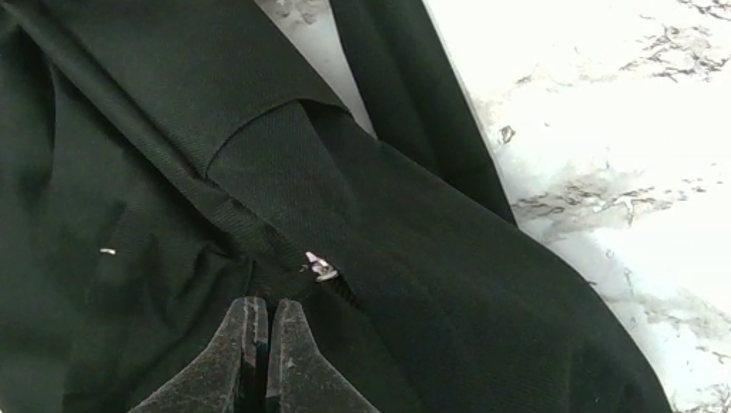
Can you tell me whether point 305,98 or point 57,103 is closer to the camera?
Point 305,98
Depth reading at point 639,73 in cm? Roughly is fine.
~27 cm
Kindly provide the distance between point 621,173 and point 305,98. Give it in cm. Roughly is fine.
~14 cm
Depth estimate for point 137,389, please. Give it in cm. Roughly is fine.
~26 cm
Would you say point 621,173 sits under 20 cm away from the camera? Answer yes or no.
No
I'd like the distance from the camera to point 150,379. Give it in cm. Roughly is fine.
~26 cm
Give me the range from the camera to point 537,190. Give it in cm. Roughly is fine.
~29 cm
